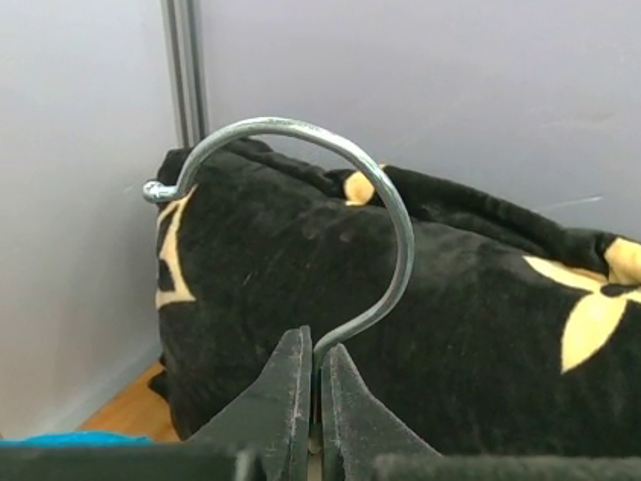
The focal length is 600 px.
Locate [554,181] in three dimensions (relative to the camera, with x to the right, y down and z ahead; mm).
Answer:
(218, -54, 555)

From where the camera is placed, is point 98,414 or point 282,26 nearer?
point 282,26

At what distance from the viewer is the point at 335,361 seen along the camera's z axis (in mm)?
121

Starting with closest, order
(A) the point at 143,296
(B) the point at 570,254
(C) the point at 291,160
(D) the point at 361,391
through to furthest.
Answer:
(D) the point at 361,391 → (B) the point at 570,254 → (C) the point at 291,160 → (A) the point at 143,296

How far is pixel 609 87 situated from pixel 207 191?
0.359 meters

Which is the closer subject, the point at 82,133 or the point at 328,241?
the point at 328,241

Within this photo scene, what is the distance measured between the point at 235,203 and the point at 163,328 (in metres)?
0.137

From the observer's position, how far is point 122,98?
0.659 m

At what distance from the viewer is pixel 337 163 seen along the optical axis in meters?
0.672

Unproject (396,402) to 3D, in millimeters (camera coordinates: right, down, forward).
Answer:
(56, 120, 433)

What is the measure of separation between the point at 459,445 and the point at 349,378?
0.338 meters

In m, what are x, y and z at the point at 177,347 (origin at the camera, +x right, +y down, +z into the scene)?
(-0.132, 0.099, 0.543)

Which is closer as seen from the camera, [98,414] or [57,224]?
[57,224]

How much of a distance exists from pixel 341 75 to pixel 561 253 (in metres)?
0.289

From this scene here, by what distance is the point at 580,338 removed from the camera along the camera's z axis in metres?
0.411

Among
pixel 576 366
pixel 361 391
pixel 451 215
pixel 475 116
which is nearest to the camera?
pixel 361 391

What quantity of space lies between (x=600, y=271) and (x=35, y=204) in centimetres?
53.2

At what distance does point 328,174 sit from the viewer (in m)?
0.584

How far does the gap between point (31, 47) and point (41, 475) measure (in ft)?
1.994

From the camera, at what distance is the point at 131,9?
0.632 m

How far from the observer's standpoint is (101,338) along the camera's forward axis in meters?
0.746

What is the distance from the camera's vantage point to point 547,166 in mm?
552

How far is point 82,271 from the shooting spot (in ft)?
2.256
